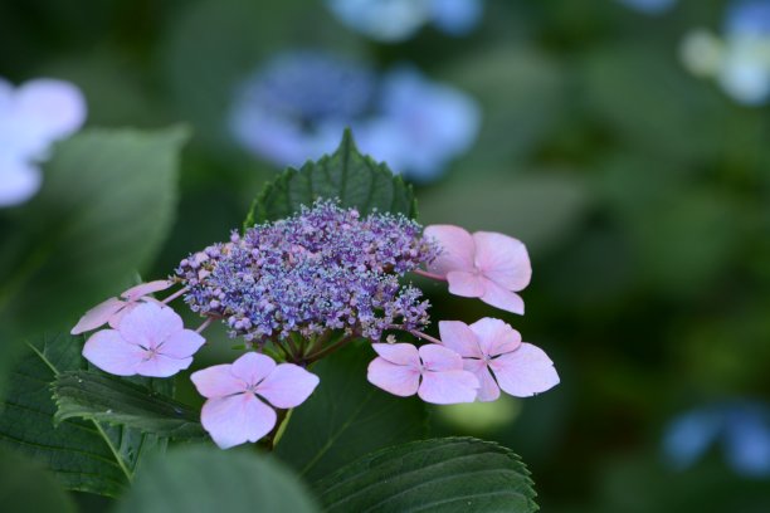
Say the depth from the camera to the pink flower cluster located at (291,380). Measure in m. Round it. 0.46 m
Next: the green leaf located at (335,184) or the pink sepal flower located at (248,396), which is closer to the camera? the pink sepal flower
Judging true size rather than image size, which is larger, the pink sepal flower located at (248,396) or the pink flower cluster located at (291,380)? the pink flower cluster
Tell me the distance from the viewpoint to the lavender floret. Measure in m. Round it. 0.49 m
